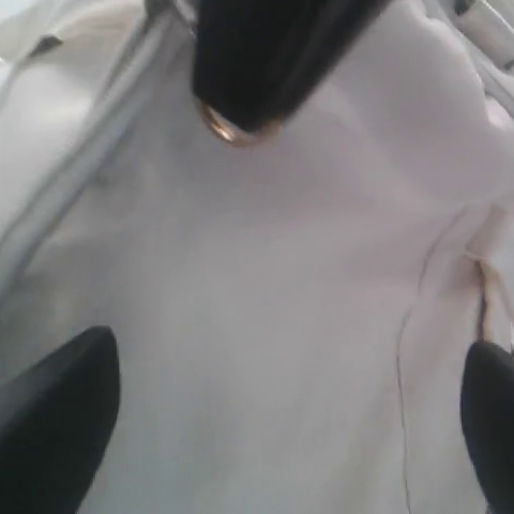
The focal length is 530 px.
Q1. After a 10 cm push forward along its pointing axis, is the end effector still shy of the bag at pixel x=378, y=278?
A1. yes

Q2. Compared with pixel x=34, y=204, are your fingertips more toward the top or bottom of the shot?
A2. bottom

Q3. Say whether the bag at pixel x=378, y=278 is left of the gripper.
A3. no

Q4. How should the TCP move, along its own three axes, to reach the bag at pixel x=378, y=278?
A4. right by 5.3 cm; down by 6.5 cm; forward by 18.6 cm

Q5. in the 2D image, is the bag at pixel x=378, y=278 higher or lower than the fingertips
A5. higher

